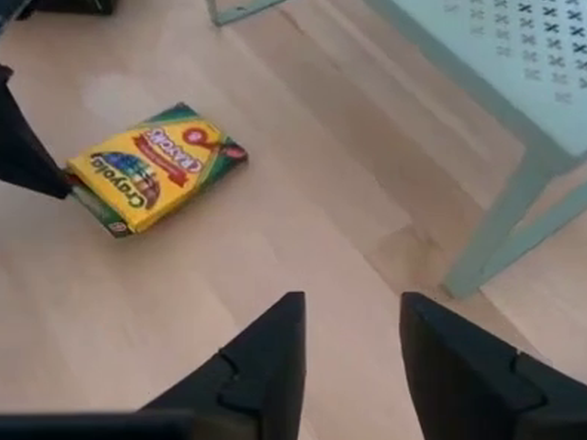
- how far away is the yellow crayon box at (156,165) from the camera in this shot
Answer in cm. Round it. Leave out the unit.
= 33
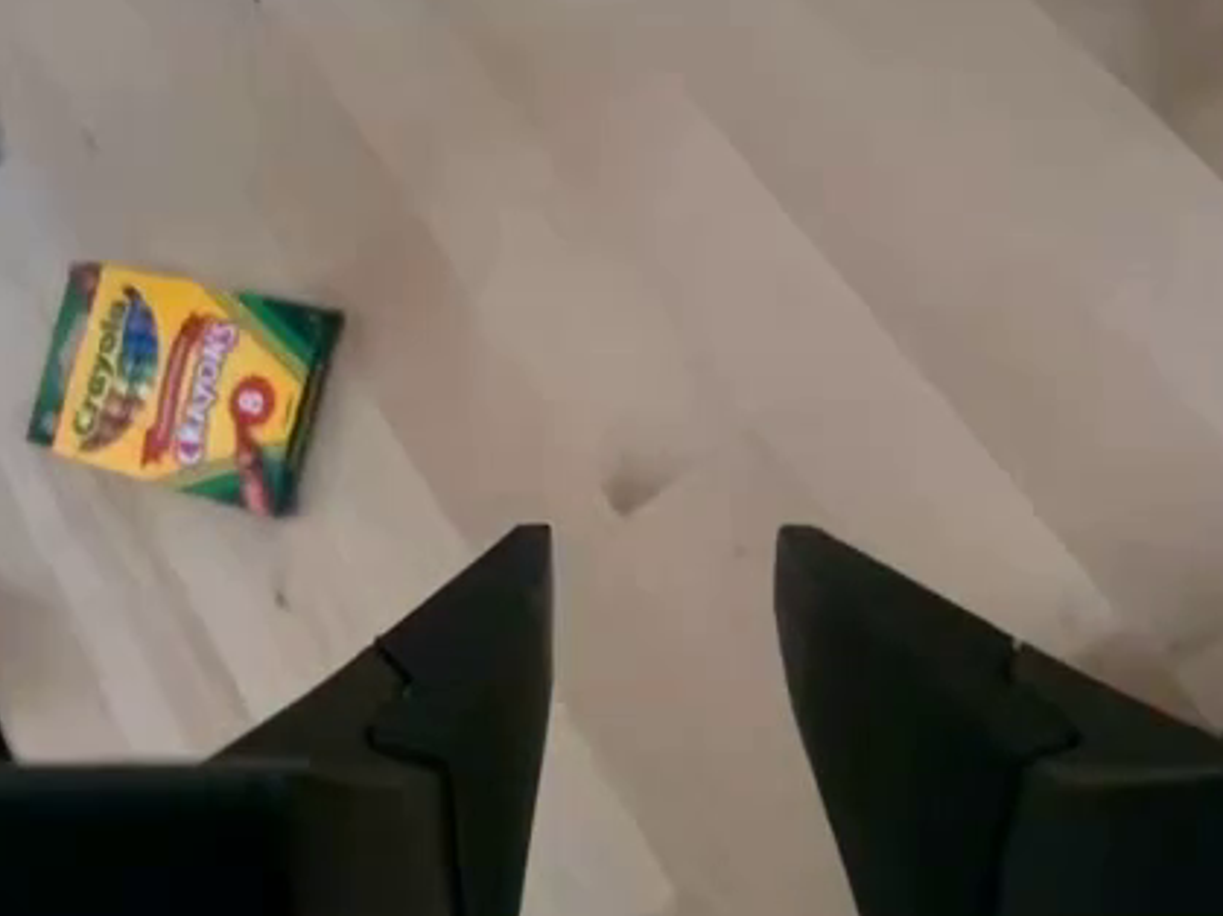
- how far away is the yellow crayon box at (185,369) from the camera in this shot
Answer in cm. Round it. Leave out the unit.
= 33
